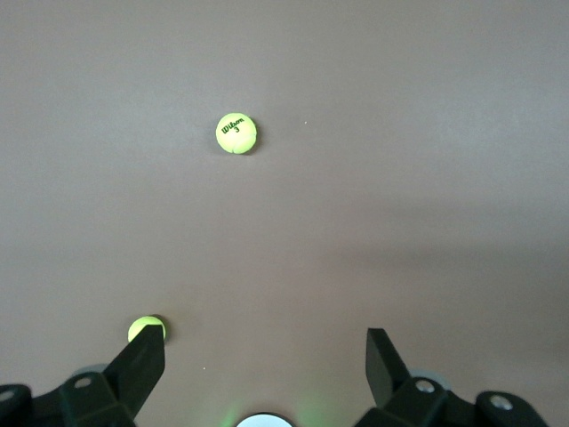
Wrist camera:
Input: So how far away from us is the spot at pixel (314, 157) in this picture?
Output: 633mm
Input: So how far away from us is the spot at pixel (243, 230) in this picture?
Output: 659mm
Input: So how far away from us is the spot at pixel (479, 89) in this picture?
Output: 605mm
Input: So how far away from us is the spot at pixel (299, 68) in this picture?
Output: 608mm
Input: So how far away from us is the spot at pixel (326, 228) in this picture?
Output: 653mm
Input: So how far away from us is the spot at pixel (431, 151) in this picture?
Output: 625mm
